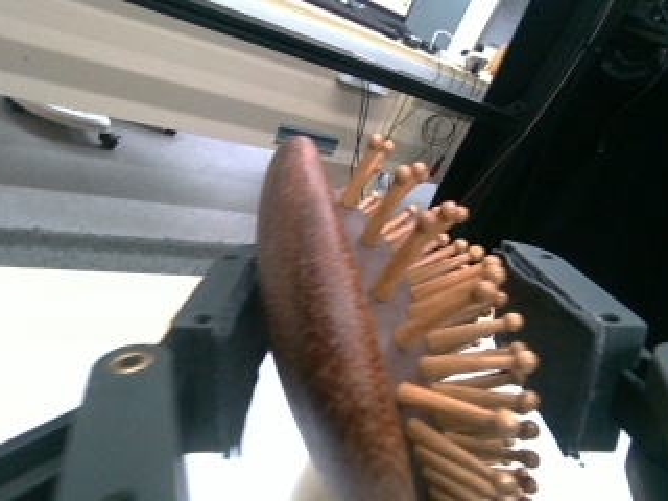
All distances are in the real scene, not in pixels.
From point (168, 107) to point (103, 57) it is 19cm.
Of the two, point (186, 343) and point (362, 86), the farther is point (362, 86).
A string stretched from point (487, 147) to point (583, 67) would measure 31cm.
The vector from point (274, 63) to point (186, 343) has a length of 129cm.
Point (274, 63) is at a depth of 125cm.
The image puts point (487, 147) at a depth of 133cm.
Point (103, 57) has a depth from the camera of 110cm.
